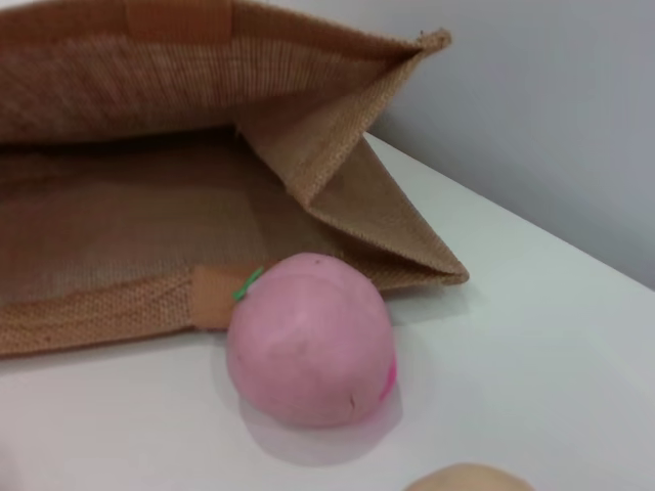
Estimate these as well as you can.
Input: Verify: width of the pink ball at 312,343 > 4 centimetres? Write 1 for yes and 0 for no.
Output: 1
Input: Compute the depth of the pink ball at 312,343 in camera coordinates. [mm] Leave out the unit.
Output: 209
